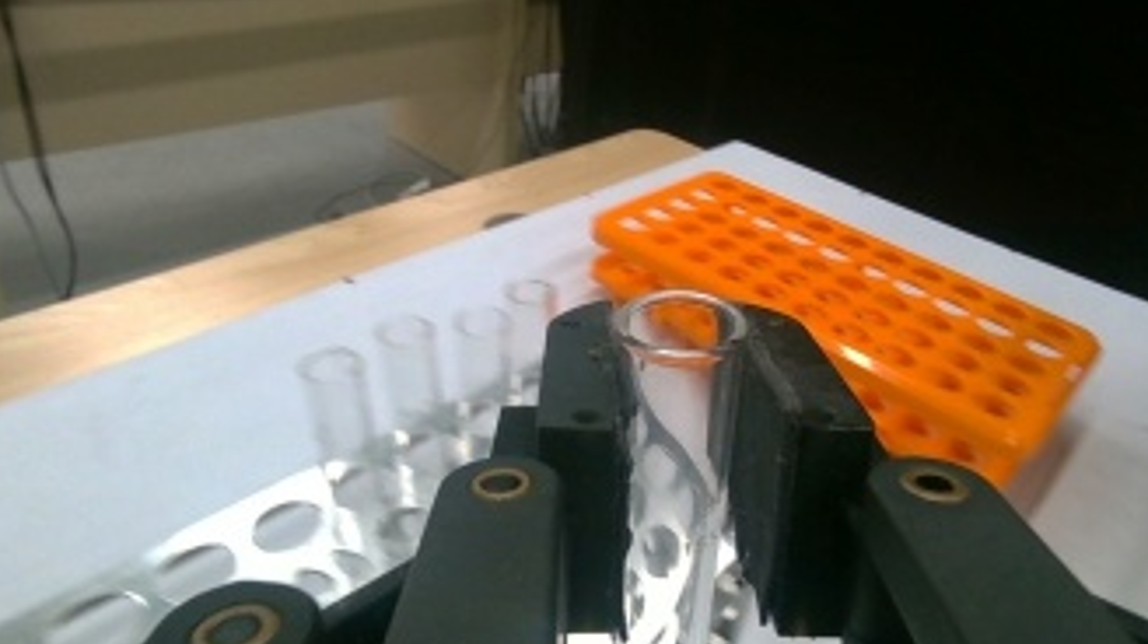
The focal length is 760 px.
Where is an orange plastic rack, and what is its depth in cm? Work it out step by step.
Position in the image: (964, 365)
Endpoints: (601, 220), (1056, 420)
Size in the image = sqrt((1056 - 601)**2 + (420 - 220)**2) = 497 px
Physical size ~ 23.9 cm
Distance = focal length * physical size / size in the image = 760 * 23.9 / 497 = 36.5 cm
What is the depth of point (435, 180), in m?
2.06
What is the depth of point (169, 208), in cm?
183.7
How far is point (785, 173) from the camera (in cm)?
62.5
